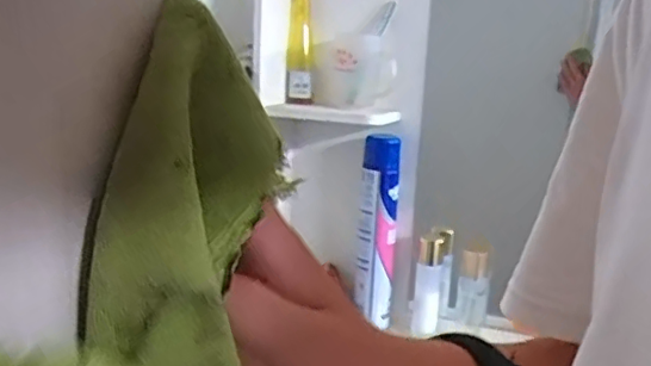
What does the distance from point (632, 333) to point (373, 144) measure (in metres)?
0.853

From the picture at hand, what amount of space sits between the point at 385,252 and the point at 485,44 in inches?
19.69

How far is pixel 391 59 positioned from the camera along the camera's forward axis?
1042 millimetres

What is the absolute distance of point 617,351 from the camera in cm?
24.3

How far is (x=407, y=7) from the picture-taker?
3.440ft

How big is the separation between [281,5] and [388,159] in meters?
0.285

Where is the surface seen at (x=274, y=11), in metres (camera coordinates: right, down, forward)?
(-0.076, -0.260, 1.076)

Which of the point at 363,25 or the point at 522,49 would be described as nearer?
the point at 363,25

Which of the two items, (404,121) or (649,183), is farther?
(404,121)

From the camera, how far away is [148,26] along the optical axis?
0.223 metres

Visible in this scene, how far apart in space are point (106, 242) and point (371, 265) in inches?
36.09

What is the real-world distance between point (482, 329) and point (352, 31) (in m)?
0.515

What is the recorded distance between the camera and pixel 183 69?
0.706ft

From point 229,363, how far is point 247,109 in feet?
0.271

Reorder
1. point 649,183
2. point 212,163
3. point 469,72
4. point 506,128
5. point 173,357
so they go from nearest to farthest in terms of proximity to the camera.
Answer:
1. point 173,357
2. point 212,163
3. point 649,183
4. point 469,72
5. point 506,128

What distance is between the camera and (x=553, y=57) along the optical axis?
1627mm

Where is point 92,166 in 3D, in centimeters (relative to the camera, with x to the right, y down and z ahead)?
(-6.8, -0.5, 20.5)

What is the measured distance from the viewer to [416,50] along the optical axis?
1076 millimetres

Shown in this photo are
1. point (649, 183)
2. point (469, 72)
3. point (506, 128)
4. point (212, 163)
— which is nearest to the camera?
point (212, 163)

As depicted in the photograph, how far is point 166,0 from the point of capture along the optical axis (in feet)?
0.745

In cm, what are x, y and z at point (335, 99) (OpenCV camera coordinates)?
(1.7, -13.2, 111.4)

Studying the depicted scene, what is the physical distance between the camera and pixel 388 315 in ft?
3.709

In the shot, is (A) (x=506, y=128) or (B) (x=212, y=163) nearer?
(B) (x=212, y=163)
